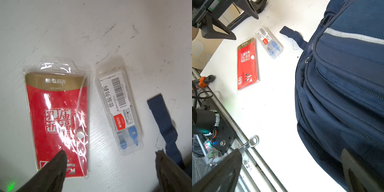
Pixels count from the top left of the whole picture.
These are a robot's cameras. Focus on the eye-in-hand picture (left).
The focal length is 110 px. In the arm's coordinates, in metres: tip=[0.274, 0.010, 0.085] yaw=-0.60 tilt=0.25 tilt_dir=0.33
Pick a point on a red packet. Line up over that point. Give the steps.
Red packet: pixel (56, 119)
Going straight down, the gripper lands at: (103, 116)
Error right in the picture ≈ -0.068 m
Error up in the picture ≈ 0.003 m
Picture right, in the arm's axes = (cos(yaw), sin(yaw)) = (cos(-0.60), sin(-0.60)) = (0.825, -0.565)
Picture up, in the arm's axes = (-sin(yaw), cos(yaw)) = (0.565, 0.825)
Move = error right * picture right + error up * picture up = -0.068 * (0.825, -0.565) + 0.003 * (0.565, 0.825) = (-0.054, 0.041) m
New position = tip + move = (0.274, 0.010) + (-0.054, 0.041) = (0.220, 0.051) m
Length of the move = sqrt((-0.054)^2 + 0.041^2) = 0.068 m
Lined up to begin with (within 0.02 m)? 0.068 >= 0.02, so no
